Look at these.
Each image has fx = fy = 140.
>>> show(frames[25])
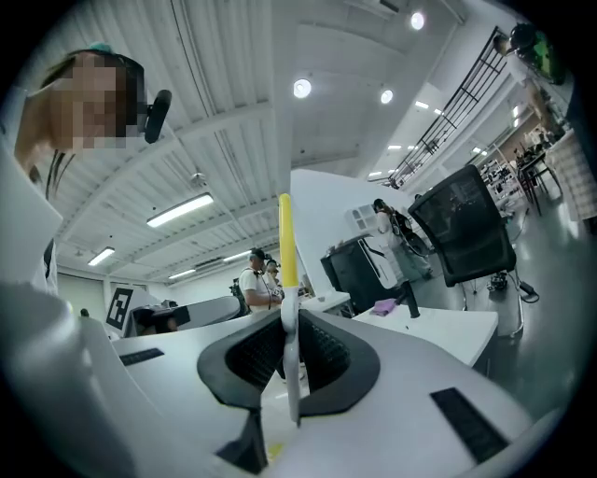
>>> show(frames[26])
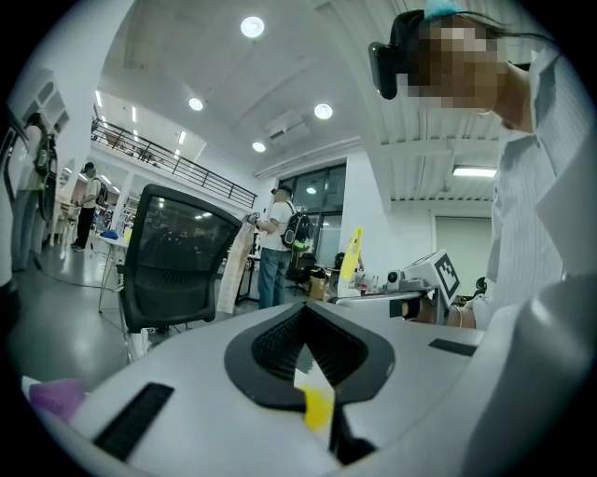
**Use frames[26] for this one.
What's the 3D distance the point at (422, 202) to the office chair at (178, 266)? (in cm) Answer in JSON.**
{"value_cm": 420}

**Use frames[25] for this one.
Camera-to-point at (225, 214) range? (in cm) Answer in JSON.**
{"value_cm": 282}

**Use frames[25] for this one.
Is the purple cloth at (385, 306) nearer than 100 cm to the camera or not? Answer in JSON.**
{"value": true}

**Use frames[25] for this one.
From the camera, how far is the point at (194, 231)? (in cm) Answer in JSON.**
{"value_cm": 268}

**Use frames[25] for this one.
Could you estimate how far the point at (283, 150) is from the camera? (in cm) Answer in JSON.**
{"value_cm": 163}

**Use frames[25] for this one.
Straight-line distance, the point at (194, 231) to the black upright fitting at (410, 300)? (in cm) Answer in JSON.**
{"value_cm": 353}

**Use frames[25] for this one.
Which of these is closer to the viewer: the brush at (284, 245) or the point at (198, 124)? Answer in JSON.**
{"value": "brush at (284, 245)"}

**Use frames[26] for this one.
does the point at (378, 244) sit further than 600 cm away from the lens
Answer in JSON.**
{"value": false}

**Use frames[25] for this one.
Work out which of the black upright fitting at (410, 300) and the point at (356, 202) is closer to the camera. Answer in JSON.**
{"value": "black upright fitting at (410, 300)"}

